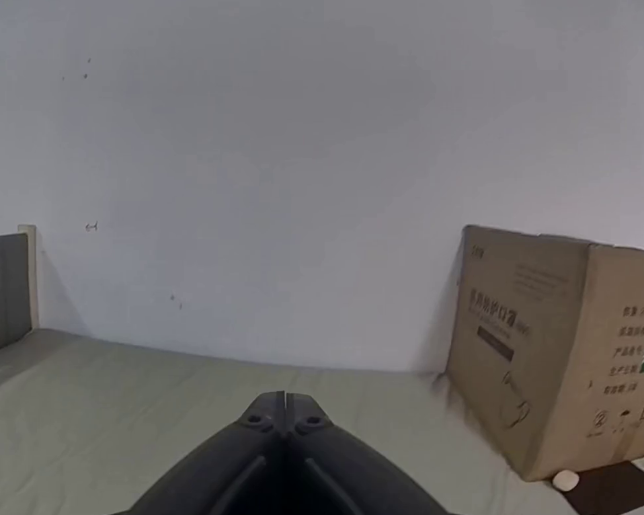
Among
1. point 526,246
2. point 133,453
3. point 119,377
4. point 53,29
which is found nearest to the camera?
point 133,453

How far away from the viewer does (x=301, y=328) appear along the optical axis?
1190 millimetres

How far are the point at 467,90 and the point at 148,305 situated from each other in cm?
127.5

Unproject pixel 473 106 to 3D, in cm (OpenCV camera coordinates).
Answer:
(50.4, -48.3, 111.2)

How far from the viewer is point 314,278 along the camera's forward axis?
3.848 feet

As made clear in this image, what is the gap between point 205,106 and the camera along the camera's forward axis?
42.83 inches

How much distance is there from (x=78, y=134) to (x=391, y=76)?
1.08 m

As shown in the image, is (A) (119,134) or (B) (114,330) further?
(B) (114,330)

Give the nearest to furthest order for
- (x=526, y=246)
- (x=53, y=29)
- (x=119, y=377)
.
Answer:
(x=526, y=246), (x=119, y=377), (x=53, y=29)

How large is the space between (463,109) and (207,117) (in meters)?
0.83

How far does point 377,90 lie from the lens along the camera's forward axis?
3.612ft

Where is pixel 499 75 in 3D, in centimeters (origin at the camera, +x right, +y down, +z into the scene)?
(61.7, -60.2, 109.7)

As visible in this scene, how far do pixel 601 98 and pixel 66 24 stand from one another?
205.4 centimetres

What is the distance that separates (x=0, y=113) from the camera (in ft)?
3.41

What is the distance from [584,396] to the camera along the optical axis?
603 mm

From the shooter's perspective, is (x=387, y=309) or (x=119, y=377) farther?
(x=387, y=309)

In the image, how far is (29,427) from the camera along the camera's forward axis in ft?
1.90

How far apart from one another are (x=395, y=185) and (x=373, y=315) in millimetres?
416

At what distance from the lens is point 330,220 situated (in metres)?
1.15

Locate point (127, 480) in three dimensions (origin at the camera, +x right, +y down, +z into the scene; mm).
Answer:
(-331, 402, 532)

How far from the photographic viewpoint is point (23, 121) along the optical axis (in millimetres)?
1052

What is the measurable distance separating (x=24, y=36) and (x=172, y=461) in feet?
5.28

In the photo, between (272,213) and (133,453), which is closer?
(133,453)
